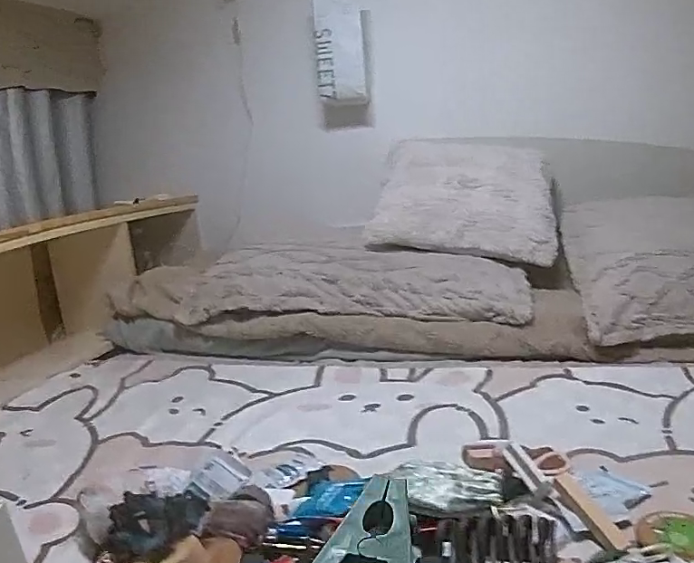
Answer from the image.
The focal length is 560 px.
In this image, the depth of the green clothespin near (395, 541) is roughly 0.109 metres.
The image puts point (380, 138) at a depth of 1.378 metres.
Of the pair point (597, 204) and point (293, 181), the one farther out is point (293, 181).
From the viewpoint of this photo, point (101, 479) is 0.608 metres away.
